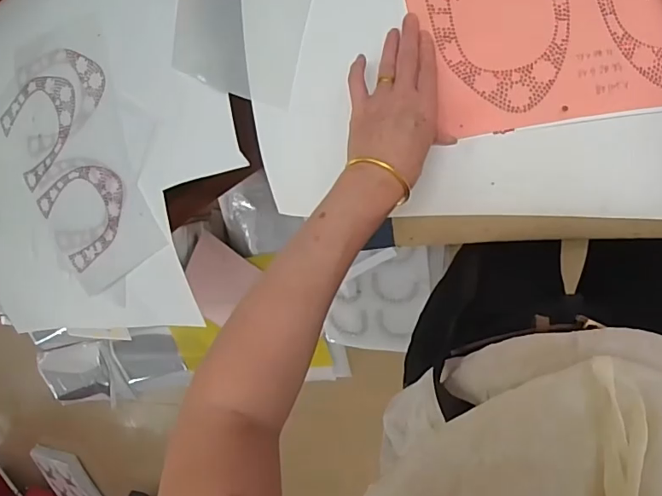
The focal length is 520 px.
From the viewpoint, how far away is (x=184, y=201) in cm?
82.8

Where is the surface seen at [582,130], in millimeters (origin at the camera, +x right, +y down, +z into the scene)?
(236, -120, 457)

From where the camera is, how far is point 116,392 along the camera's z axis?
6.912ft

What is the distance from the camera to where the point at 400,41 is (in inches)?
18.86

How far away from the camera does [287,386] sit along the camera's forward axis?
366 mm

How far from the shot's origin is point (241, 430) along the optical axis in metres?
0.327

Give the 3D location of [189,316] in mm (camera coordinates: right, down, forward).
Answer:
(-220, 96, 776)

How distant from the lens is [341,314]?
142.1 centimetres

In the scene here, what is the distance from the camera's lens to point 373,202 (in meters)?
0.418

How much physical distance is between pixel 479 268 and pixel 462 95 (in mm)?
177

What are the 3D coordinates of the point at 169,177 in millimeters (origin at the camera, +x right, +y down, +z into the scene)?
(-229, -98, 695)

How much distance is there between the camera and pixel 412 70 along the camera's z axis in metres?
0.463

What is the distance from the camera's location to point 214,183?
2.751ft
